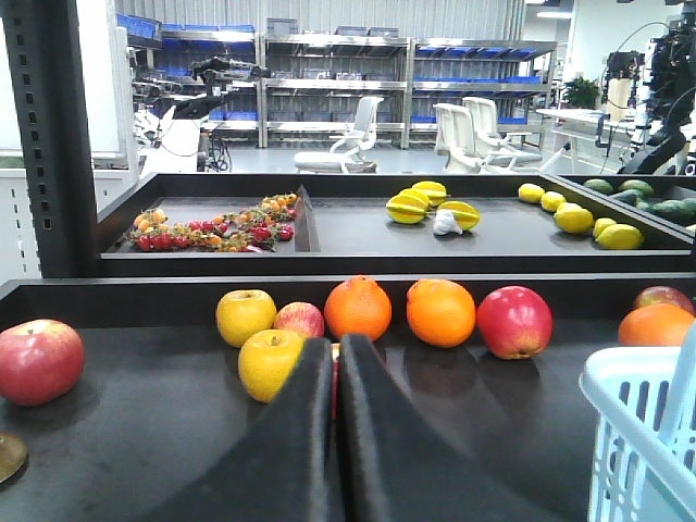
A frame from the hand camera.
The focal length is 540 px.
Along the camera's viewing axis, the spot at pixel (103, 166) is 1410 mm out.
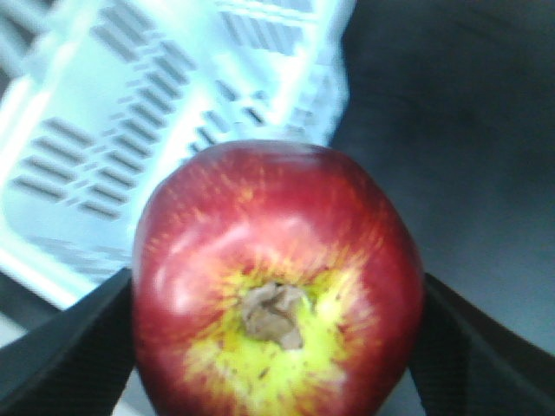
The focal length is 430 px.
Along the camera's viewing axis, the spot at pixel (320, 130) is 343 mm out.
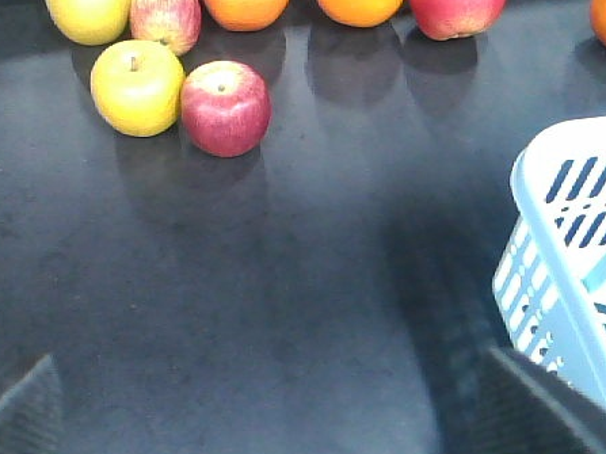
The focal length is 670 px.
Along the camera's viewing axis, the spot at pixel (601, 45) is 696 mm out.
